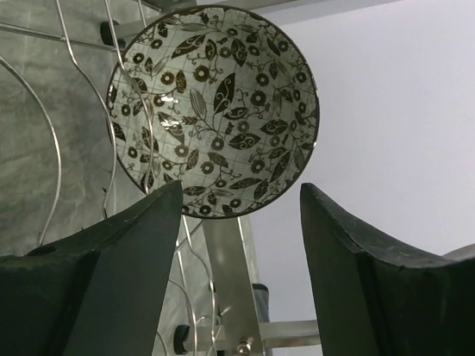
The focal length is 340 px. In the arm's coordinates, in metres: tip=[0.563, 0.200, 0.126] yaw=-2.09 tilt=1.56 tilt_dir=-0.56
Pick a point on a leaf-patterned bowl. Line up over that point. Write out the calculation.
Leaf-patterned bowl: pixel (222, 79)
Where the gripper would land: (51, 218)
Gap right in the picture: about 0.000 m
Gap up in the picture: about 0.076 m
Picture right, in the arm's axes = (cos(yaw), sin(yaw)) = (cos(-2.09), sin(-2.09)) = (-0.496, -0.868)
Picture up, in the arm's axes = (-sin(yaw), cos(yaw)) = (0.868, -0.496)
Move = gap right * picture right + gap up * picture up = 0.000 * (-0.496, -0.868) + 0.076 * (0.868, -0.496) = (0.066, -0.038) m
Target = tip + move = (0.563, 0.200) + (0.066, -0.038) = (0.629, 0.162) m
Distance to move = sqrt(0.066^2 + (-0.038)^2) = 0.076 m
Lined up to begin with (within 0.02 m)? 0.076 >= 0.02, so no
